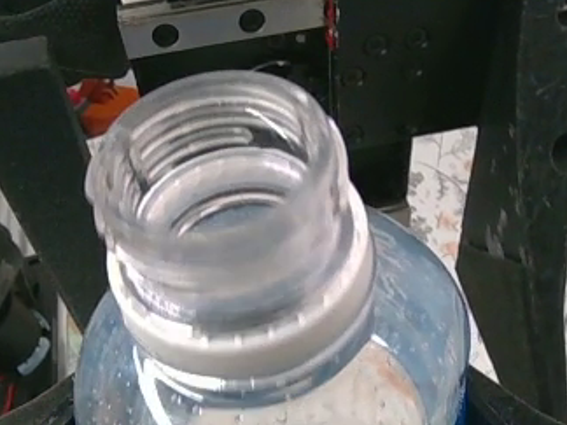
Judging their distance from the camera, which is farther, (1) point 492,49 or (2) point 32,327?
(2) point 32,327

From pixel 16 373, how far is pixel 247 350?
1.709 ft

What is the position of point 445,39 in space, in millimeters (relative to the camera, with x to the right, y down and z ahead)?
(38, -41, 167)

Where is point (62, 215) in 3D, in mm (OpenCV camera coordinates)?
(-49, 1, 155)

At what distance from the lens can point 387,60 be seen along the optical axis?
0.552 ft

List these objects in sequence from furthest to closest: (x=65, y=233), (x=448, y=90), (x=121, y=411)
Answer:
(x=448, y=90), (x=65, y=233), (x=121, y=411)

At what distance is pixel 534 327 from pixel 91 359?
10.9cm

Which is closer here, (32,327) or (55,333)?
(32,327)

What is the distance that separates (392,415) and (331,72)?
0.314ft

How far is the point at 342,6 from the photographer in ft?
0.51

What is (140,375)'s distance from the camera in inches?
4.05

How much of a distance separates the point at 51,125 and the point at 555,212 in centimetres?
11.8

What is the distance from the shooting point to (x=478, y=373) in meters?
0.12

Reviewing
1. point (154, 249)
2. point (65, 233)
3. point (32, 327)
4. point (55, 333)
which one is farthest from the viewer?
point (55, 333)

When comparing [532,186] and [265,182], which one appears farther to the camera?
[532,186]

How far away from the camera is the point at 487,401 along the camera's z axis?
10.9cm

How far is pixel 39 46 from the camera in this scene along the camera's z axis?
0.15 meters

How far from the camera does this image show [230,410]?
97 millimetres

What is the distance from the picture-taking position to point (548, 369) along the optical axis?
0.546 ft

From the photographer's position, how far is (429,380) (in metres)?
0.10

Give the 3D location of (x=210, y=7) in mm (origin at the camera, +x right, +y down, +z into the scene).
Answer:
(-16, -45, 158)

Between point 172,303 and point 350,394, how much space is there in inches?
1.25
